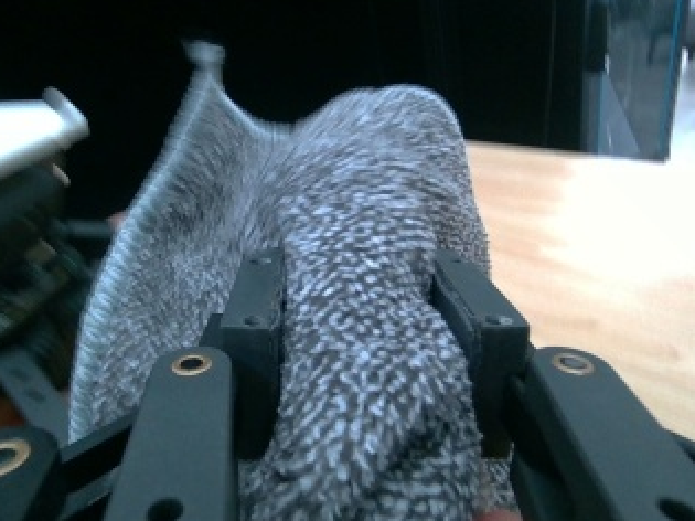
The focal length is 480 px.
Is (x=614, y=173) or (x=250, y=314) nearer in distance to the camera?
(x=250, y=314)

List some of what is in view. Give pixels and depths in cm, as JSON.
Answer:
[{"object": "sock", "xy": [367, 193], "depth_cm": 10.3}]

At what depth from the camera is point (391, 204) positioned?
0.331 feet

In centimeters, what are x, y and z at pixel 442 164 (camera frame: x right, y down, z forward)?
(2.6, -2.6, 13.3)

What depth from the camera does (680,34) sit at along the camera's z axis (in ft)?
5.111

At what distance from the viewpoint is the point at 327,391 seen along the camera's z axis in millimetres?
71

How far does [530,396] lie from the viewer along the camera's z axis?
72 millimetres

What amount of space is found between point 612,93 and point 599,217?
4.461ft

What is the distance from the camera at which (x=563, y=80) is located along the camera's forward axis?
1.302m

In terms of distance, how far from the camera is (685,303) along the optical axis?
291mm

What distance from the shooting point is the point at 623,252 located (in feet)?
1.139

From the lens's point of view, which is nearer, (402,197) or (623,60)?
(402,197)

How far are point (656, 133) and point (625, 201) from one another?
1.582 metres

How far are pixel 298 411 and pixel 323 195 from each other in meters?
0.049

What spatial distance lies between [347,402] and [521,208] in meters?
0.399

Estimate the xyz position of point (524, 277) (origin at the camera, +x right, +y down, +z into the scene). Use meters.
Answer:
(0.122, 0.012, 0.343)

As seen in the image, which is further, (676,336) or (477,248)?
(676,336)

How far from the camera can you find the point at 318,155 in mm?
119
